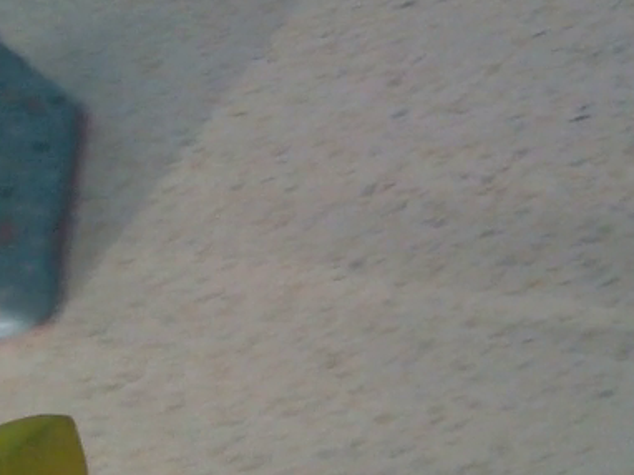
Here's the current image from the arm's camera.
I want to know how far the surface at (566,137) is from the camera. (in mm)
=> That's 235 millimetres.
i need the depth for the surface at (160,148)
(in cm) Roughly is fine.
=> About 32 centimetres.
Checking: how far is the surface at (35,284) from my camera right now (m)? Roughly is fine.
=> The camera is 0.29 metres from the surface at (35,284).
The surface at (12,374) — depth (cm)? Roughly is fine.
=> About 30 centimetres.
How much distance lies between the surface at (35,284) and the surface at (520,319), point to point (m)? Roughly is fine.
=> Just about 0.20 metres.
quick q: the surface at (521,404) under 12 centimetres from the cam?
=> No.
